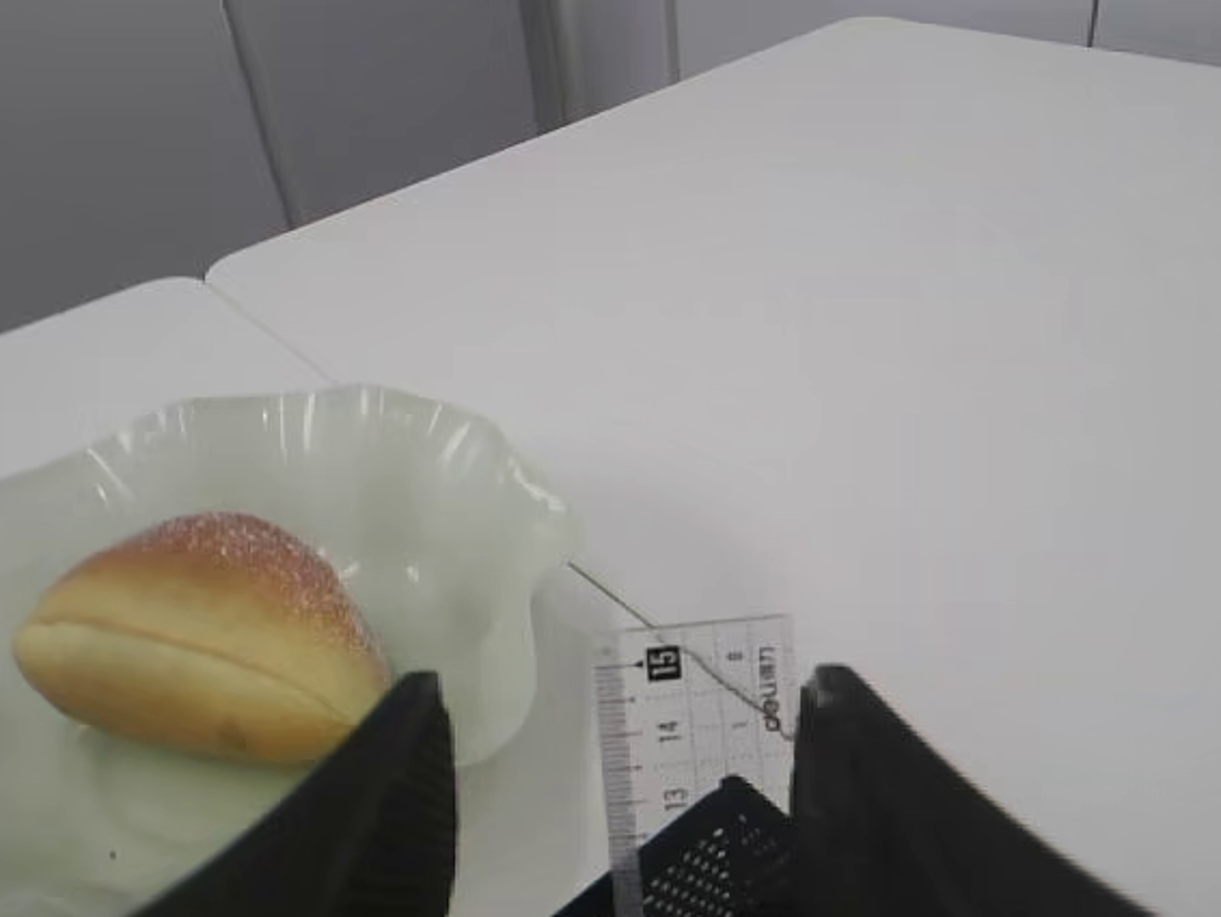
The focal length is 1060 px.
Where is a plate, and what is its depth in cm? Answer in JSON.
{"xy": [456, 521], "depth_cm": 36.2}
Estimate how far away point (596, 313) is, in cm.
53.8
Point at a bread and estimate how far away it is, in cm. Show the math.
Location: (201, 635)
Edges: (129, 738), (303, 544)
Span in pixels = √((303 − 129)² + (738 − 544)²) = 261 px
True span ≈ 7.2 cm
Distance from the camera = focal length × true span ÷ span in pixels = 1060 × 7.2 ÷ 261 = 29.2 cm
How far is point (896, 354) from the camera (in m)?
0.47
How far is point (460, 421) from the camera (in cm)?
37.0
